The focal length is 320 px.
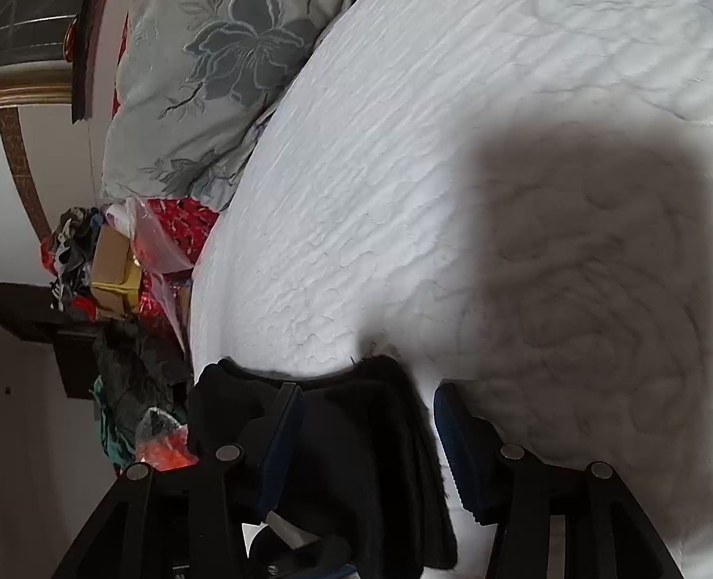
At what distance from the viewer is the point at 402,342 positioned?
0.13 meters

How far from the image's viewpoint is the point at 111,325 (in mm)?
910

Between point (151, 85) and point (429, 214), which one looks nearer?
point (429, 214)

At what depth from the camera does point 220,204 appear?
1.703 feet

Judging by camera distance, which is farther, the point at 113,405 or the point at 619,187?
the point at 113,405

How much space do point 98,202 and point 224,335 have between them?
1.05 meters

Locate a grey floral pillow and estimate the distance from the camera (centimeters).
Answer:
[211, 80], 29.2 centimeters

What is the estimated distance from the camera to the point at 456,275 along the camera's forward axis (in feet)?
0.36

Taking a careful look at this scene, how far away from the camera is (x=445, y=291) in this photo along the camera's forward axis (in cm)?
11.4

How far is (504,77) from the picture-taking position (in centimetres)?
9.3

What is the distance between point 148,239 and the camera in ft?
2.54

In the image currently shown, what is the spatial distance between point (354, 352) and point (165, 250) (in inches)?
32.79

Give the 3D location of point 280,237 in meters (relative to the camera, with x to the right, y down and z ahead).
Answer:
(-0.061, -0.042, 0.251)

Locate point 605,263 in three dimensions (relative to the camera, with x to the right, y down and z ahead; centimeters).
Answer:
(6.6, -0.8, 6.7)

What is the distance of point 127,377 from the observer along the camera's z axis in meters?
0.76

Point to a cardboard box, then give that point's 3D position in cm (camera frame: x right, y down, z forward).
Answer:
(111, 273), at (-89.2, -7.4, 92.4)

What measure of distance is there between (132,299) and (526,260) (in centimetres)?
131.0

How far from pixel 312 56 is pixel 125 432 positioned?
1.06m

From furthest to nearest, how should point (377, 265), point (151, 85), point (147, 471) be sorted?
point (151, 85), point (377, 265), point (147, 471)
